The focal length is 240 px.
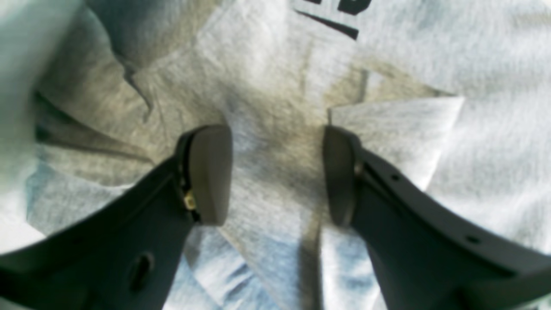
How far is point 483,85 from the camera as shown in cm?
10.9

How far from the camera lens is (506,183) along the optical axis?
111mm

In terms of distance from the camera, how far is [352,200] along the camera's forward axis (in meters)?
0.083

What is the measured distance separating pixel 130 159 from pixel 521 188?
18.5cm

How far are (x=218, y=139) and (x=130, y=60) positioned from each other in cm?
5.8

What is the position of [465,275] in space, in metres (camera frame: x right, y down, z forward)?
(0.040, 0.025, 0.049)

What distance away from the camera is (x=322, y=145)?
4.02 inches

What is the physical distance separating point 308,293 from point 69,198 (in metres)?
0.121

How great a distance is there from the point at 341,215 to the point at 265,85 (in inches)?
2.61

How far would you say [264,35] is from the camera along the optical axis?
0.111m

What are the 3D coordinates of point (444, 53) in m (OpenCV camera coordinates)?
(0.079, -0.048, 0.111)

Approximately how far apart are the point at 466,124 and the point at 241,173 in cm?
10.7

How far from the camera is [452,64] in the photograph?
111 mm

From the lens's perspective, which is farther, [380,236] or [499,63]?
[499,63]

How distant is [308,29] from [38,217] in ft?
0.523

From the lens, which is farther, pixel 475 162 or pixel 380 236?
pixel 475 162

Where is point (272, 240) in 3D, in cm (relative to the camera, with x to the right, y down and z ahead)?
(-0.2, 3.7, 10.4)

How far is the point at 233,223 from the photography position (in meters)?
0.105

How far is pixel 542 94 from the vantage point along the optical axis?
0.353 feet

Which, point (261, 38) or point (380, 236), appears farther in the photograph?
point (261, 38)

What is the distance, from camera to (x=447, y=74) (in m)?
0.112
